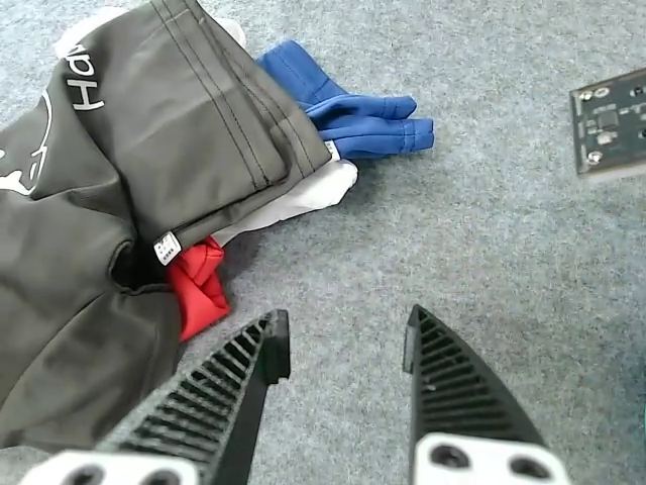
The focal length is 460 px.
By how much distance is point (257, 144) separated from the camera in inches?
9.52

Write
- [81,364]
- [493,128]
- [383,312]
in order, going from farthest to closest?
[493,128] > [383,312] > [81,364]

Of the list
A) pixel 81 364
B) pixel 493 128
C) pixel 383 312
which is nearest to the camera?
pixel 81 364

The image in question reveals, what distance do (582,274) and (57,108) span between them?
1.007 ft

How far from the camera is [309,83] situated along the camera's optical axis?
0.998 feet

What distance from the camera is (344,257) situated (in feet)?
0.91

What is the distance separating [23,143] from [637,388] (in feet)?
1.18

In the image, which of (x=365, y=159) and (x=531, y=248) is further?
(x=365, y=159)

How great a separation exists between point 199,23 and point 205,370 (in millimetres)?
237

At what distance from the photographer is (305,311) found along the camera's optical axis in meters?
0.27

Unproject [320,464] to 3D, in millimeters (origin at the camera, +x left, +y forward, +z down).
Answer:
(-4, 241, 118)

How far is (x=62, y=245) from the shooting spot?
8.14 inches

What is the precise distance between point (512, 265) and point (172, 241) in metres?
0.19

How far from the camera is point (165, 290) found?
24.4 centimetres

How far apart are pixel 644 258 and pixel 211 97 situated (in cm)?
25.7

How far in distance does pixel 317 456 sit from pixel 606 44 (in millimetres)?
322

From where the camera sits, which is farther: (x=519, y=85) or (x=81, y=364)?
(x=519, y=85)

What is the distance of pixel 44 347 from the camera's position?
214 mm

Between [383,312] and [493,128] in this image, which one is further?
[493,128]

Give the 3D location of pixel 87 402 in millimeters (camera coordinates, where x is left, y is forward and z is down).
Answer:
(112, 230, 82)

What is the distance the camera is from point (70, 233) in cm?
20.7

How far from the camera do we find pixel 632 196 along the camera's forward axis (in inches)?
10.71

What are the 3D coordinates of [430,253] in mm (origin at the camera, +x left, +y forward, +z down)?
(-70, 272, 9)
